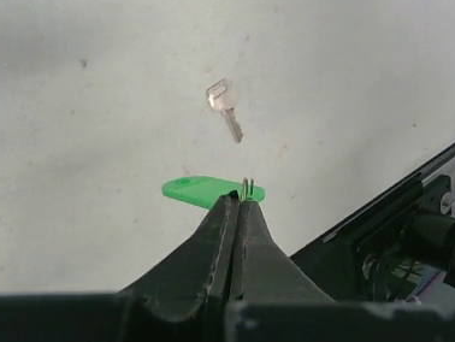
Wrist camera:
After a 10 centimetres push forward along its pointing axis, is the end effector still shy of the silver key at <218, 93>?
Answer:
Yes
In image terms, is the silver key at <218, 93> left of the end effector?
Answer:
Yes
